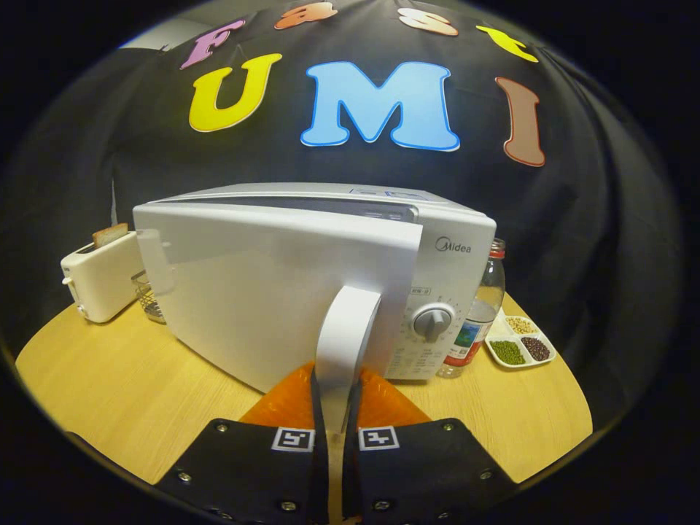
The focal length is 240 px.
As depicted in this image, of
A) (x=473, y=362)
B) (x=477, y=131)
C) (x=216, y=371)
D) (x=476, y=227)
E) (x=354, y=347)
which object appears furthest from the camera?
(x=477, y=131)

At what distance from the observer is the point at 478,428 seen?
181 millimetres

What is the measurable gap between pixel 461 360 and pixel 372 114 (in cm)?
54.5

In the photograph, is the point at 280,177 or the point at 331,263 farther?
the point at 280,177

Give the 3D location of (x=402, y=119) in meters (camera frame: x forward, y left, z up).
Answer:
(0.420, -0.117, 0.353)

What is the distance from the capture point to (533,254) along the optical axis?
19.40 inches

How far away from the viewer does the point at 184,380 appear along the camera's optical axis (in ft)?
0.739

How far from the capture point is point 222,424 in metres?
0.060

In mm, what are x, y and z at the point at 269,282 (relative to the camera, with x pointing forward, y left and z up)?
(130, 46, -13)

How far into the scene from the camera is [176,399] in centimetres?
18.9

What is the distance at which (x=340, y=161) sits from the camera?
0.483 meters

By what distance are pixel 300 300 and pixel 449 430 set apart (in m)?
0.103

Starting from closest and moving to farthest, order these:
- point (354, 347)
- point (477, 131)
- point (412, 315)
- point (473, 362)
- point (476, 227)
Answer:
1. point (354, 347)
2. point (476, 227)
3. point (412, 315)
4. point (473, 362)
5. point (477, 131)

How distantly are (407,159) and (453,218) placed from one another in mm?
369

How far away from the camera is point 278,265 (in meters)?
0.122

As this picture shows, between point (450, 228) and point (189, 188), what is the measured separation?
0.687m

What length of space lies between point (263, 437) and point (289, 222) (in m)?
0.108

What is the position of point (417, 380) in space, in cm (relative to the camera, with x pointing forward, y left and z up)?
(27.2, -9.2, -17.7)

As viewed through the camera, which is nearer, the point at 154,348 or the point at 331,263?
the point at 331,263

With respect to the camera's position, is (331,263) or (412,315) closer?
(331,263)

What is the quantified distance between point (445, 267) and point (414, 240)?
9.3cm

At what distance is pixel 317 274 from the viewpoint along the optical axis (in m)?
0.116

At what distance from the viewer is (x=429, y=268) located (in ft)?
0.595
